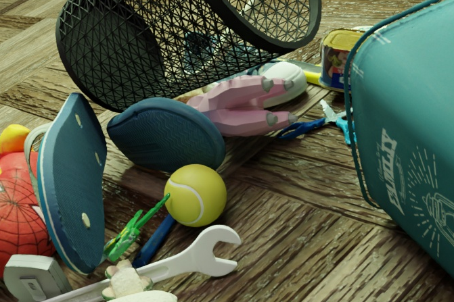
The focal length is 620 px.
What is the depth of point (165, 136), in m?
0.689
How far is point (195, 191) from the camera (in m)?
0.613
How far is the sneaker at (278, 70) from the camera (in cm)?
86.3
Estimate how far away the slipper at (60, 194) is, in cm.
64.8
